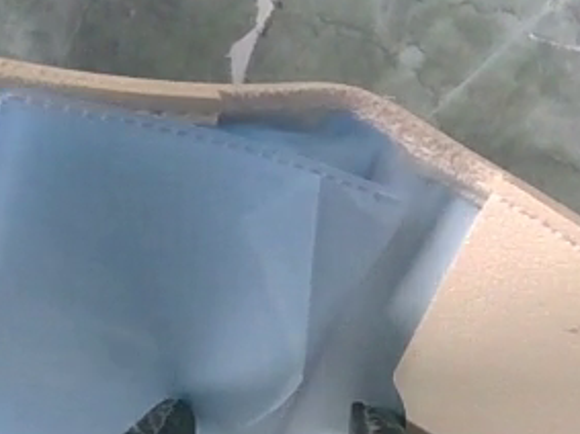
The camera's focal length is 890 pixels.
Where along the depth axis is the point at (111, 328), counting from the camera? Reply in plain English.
The depth of the point at (111, 328) is 5.4 inches.

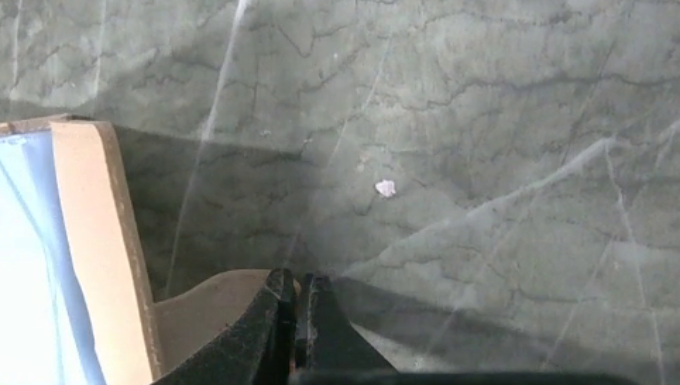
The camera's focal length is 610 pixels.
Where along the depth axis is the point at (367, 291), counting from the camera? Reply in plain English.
The depth of the point at (367, 291) is 5.7 inches.

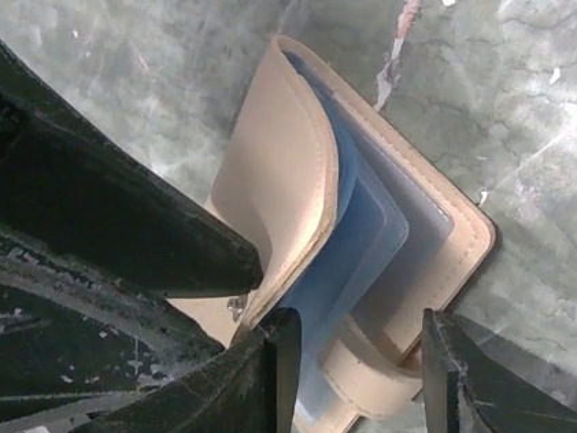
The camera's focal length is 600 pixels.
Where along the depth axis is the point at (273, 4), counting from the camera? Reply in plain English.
The depth of the point at (273, 4) is 6.8 inches.

